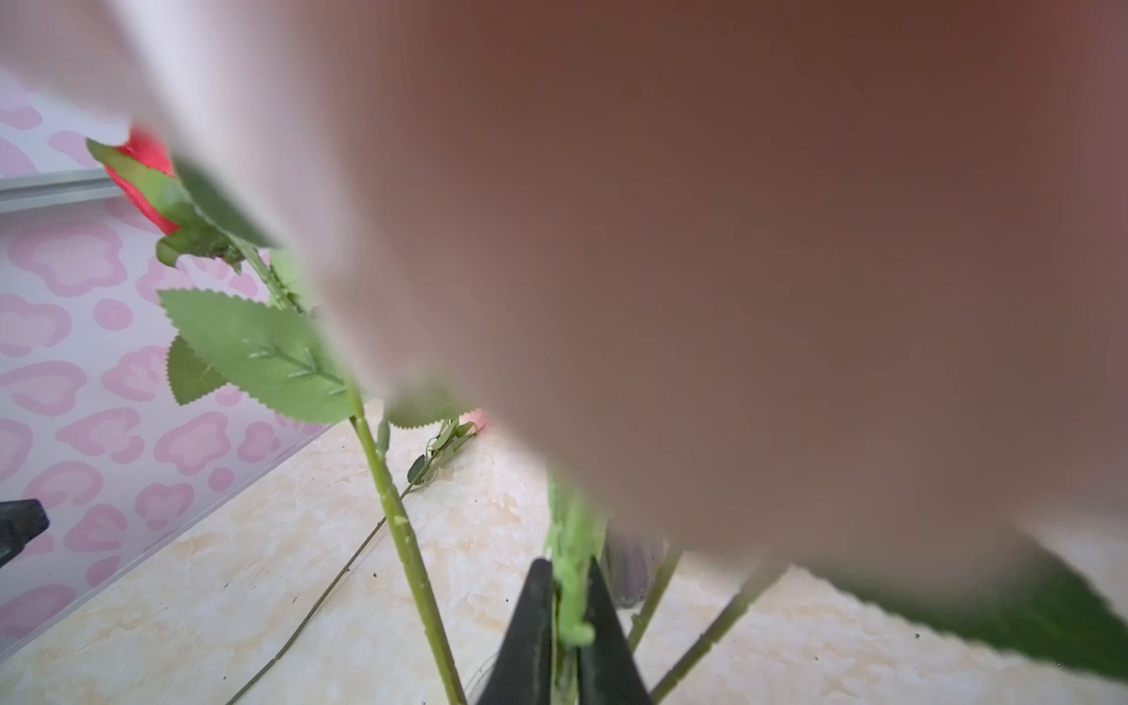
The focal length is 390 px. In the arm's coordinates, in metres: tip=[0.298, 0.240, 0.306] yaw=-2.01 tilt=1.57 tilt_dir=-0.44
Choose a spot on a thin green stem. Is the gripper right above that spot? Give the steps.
Thin green stem: at (570, 610)
Spot straight below the gripper: (555, 579)
Offset right in the image ≈ 0.004 m
Offset up in the image ≈ -0.016 m
Image right, in the arm's axes = (cos(yaw), sin(yaw)) = (cos(-2.01), sin(-2.01)) = (-0.425, -0.905)
Image up, in the arm's axes = (-sin(yaw), cos(yaw)) = (0.905, -0.425)
Move = offset right × image right + offset up × image up = 0.004 × (-0.425, -0.905) + (-0.016) × (0.905, -0.425) = (-0.016, 0.003) m
Goal = tip + move = (0.298, 0.240) + (-0.016, 0.003) = (0.282, 0.243) m
Distance to move = √((-0.016)² + 0.003²) = 0.016 m
Lined up (within 0.02 m)? 0.016 < 0.02, so yes
